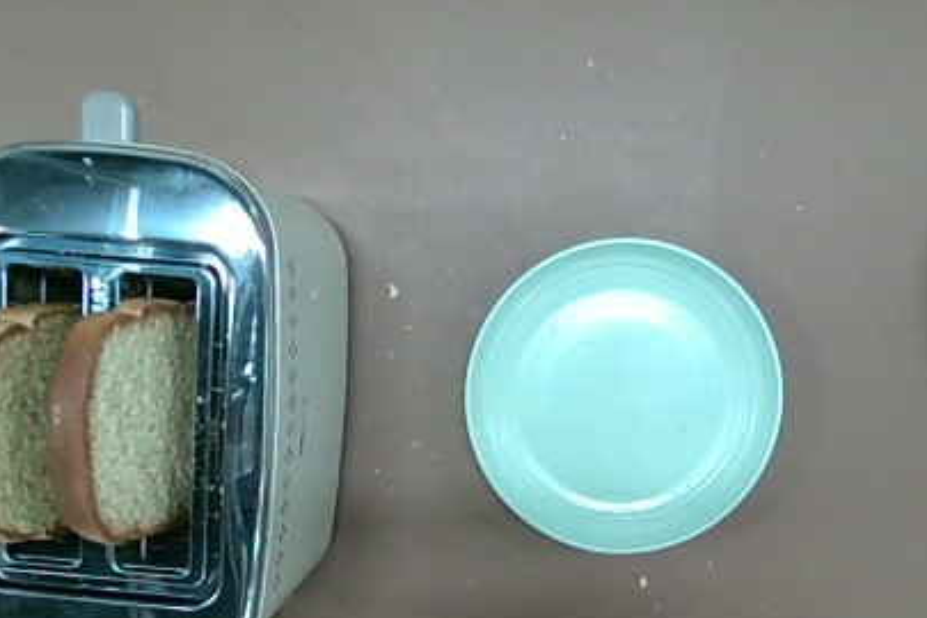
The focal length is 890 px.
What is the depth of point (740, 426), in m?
0.567
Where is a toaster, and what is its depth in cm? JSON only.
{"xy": [99, 220], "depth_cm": 39.0}
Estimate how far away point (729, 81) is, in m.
0.550
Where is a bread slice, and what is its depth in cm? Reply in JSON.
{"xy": [124, 387], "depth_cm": 37.7}
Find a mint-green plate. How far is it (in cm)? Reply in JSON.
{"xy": [623, 399], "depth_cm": 57.4}
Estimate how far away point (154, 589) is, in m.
0.417
